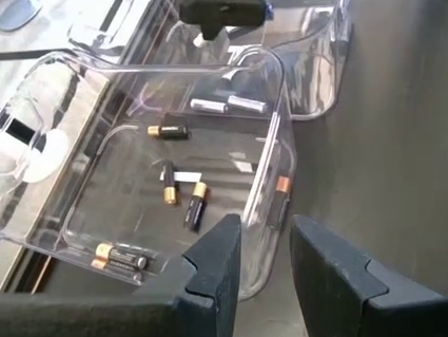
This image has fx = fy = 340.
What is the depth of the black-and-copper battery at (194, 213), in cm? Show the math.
Real span: about 4.4 cm
Opposite edges: (190, 230), (202, 183)
Span in pixels = sqrt((202 - 190)^2 + (230 - 183)^2) = 49 px
Distance from the camera = focal length * real span / span in pixels = 340 * 4.4 / 49 = 30.5 cm
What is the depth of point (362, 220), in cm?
26.3
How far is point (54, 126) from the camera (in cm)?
34.8
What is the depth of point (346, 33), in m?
0.345
